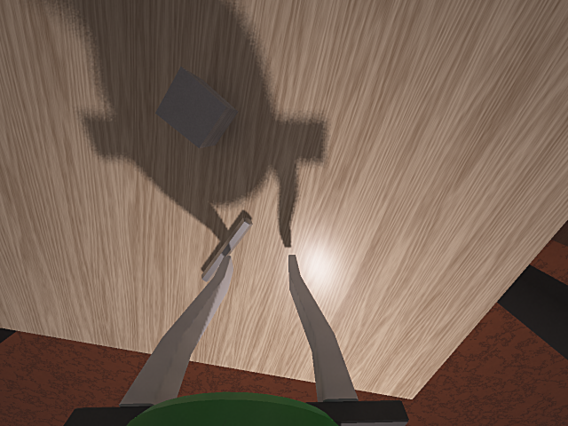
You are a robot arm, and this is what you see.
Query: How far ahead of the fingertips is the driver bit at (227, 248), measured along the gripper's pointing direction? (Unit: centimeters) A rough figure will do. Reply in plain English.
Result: Along the gripper's pointing direction, the driver bit at (227, 248) lies ahead of the fingertips by 1 centimeter.
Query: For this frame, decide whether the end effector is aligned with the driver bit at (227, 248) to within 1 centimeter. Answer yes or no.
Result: No.
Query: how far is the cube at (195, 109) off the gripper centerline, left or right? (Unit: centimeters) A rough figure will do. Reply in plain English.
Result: I need to move sideways to line up with the cube at (195, 109), and the move is 3 centimeters to the left.
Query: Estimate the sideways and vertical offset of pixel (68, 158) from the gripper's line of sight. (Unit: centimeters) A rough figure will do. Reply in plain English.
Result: The end effector points straight at pixel (68, 158) after shifting 14 centimeters to the left and 7 centimeters up.
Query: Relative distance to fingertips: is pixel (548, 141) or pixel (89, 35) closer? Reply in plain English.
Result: Of the two candidates, pixel (548, 141) and pixel (89, 35), the one nearest the TCP is pixel (89, 35).
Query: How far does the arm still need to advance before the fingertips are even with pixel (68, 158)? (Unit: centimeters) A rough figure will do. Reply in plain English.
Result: Only counting the approach direction, pixel (68, 158) is forward of the fingertip plane by 3 centimeters.
